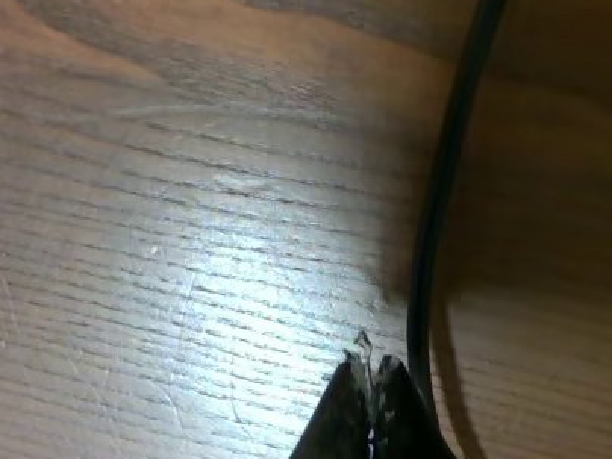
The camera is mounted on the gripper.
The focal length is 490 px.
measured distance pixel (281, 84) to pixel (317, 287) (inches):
1.8
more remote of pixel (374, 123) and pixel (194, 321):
pixel (194, 321)
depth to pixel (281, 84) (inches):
4.1
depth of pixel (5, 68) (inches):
4.6
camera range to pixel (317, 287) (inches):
4.6
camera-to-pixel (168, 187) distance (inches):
4.6
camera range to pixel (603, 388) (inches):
4.3
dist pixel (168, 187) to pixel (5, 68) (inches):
1.7
